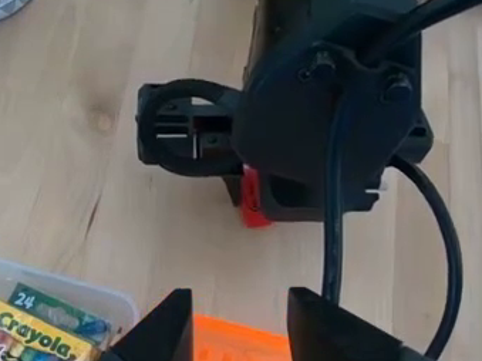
- remaining end effector advance to the crayon box at (22, 357): 14.0 centimeters.
- horizontal and vertical fingertip correction for the crayon box at (22, 357): Left: 12.1 centimeters, then down: 11.2 centimeters.
